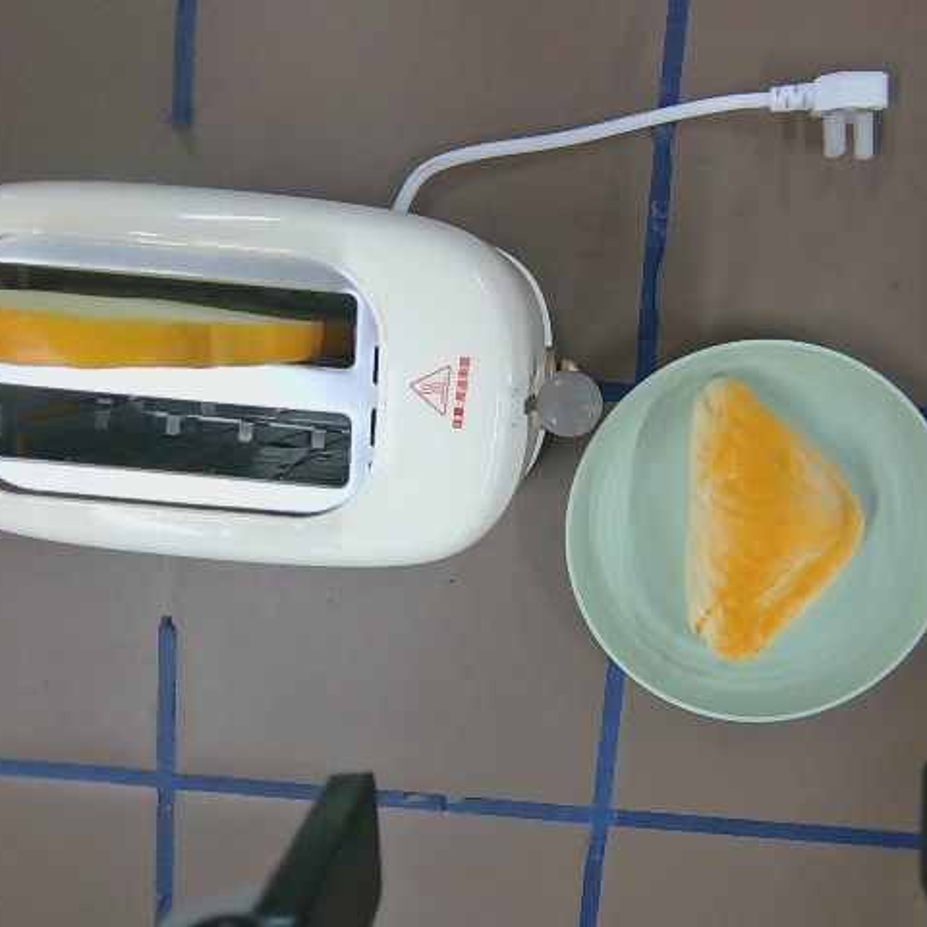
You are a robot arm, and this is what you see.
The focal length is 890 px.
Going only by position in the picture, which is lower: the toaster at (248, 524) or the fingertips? The fingertips.
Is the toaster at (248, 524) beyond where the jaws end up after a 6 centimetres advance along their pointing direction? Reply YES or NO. YES.
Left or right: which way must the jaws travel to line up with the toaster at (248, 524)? left
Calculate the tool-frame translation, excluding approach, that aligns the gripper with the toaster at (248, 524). 13.0 centimetres left and 2.2 centimetres up.
